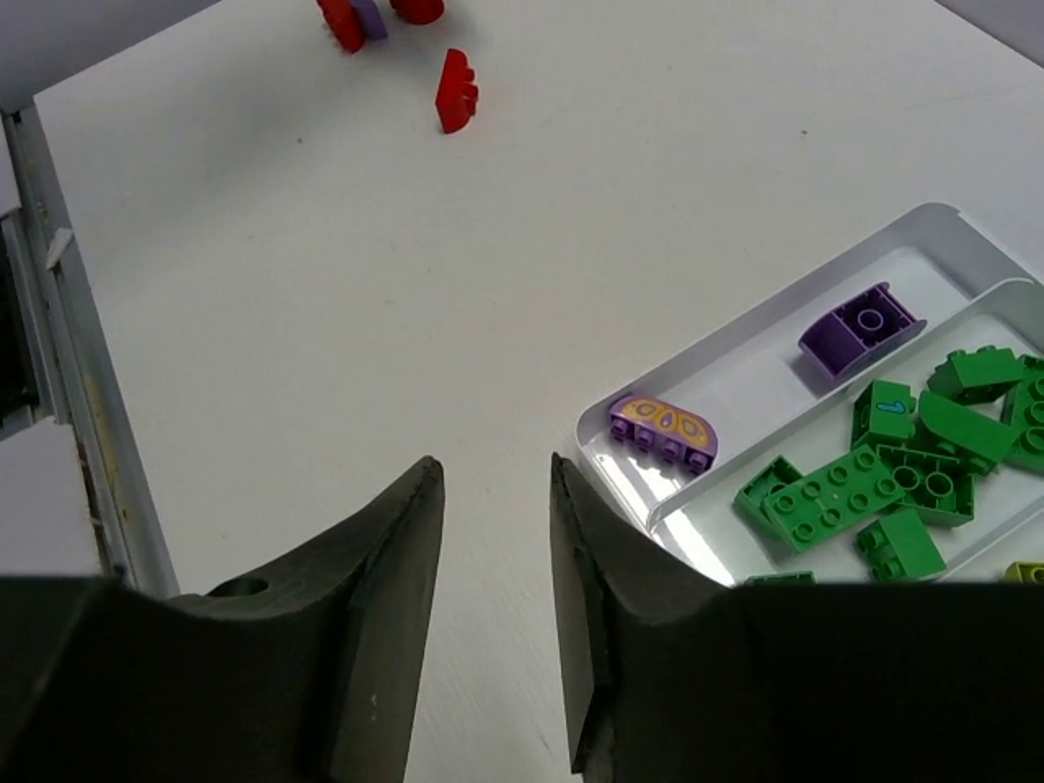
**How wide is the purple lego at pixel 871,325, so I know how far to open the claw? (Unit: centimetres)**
3.6 cm.

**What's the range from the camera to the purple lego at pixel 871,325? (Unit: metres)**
0.360 m.

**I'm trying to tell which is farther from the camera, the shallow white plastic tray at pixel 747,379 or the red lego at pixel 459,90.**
The red lego.

